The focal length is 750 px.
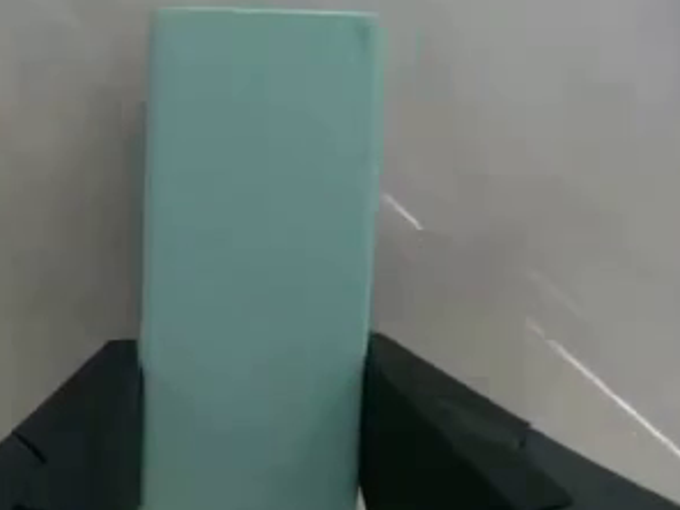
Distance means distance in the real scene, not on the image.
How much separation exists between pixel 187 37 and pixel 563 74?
0.222 ft

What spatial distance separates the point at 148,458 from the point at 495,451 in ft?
0.14

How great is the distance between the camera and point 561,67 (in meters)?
0.13

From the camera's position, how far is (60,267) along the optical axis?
117 millimetres

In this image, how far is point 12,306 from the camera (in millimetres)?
116

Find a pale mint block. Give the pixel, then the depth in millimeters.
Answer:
(260, 237), 96 millimeters

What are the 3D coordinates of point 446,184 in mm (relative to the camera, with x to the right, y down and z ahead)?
(17, -12, 130)

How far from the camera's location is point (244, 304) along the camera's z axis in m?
0.10

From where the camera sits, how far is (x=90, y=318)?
118 millimetres

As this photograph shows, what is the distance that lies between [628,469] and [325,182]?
8.3cm

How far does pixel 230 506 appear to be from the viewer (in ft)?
0.32

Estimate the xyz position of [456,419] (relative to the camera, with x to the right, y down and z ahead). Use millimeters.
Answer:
(11, 17, 81)

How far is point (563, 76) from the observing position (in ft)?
0.43

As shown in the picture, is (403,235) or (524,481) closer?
(524,481)

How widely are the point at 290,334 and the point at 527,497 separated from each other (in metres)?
0.04

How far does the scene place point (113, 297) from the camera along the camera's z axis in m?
0.12

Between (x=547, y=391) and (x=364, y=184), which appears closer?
(x=364, y=184)

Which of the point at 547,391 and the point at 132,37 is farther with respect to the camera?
the point at 547,391
